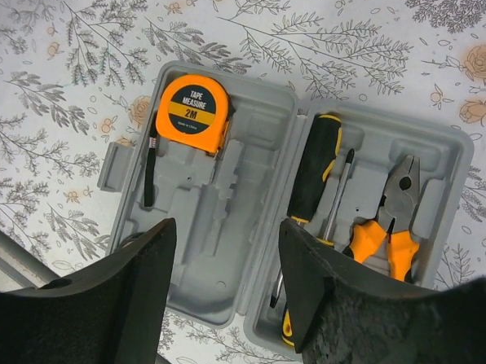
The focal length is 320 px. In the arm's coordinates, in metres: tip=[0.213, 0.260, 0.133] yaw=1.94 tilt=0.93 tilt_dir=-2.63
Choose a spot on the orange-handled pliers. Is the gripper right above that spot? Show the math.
Orange-handled pliers: at (399, 199)
Where the gripper would land: (255, 215)
Gap right in the image ≈ 0.109 m
Gap up in the image ≈ 0.013 m
Image right, in the arm's axes = (cos(yaw), sin(yaw)) = (cos(1.94), sin(1.94)) = (-0.361, 0.933)
Image up, in the arm's axes = (-sin(yaw), cos(yaw)) = (-0.933, -0.361)
Move = gap right × image right + gap up × image up = 0.109 × (-0.361, 0.933) + 0.013 × (-0.933, -0.361) = (-0.051, 0.097) m
Target = tip + move = (0.213, 0.260) + (-0.051, 0.097) = (0.162, 0.357) m
Distance to move = √((-0.051)² + 0.097²) = 0.110 m
Lined up (within 0.02 m)? 0.110 ≥ 0.02, so no
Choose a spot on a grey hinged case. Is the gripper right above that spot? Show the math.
Grey hinged case: at (227, 201)
Where the gripper would land: (255, 215)
Gap right in the image ≈ -0.022 m
Gap up in the image ≈ 0.011 m
Image right, in the arm's axes = (cos(yaw), sin(yaw)) = (cos(1.94), sin(1.94)) = (-0.361, 0.933)
Image up, in the arm's axes = (-sin(yaw), cos(yaw)) = (-0.933, -0.361)
Move = gap right × image right + gap up × image up = -0.022 × (-0.361, 0.933) + 0.011 × (-0.933, -0.361) = (-0.002, -0.024) m
Target = tip + move = (0.213, 0.260) + (-0.002, -0.024) = (0.211, 0.236) m
Distance to move = √((-0.002)² + (-0.024)²) = 0.024 m
Lined up (within 0.02 m)? 0.024 ≥ 0.02, so no
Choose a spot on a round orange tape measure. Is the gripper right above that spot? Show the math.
Round orange tape measure: at (193, 109)
Where the gripper would land: (255, 215)
Gap right in the image ≈ -0.046 m
Gap up in the image ≈ 0.085 m
Image right, in the arm's axes = (cos(yaw), sin(yaw)) = (cos(1.94), sin(1.94)) = (-0.361, 0.933)
Image up, in the arm's axes = (-sin(yaw), cos(yaw)) = (-0.933, -0.361)
Move = gap right × image right + gap up × image up = -0.046 × (-0.361, 0.933) + 0.085 × (-0.933, -0.361) = (-0.063, -0.074) m
Target = tip + move = (0.213, 0.260) + (-0.063, -0.074) = (0.150, 0.186) m
Distance to move = √((-0.063)² + (-0.074)²) = 0.097 m
Lined up (within 0.02 m)? 0.097 ≥ 0.02, so no
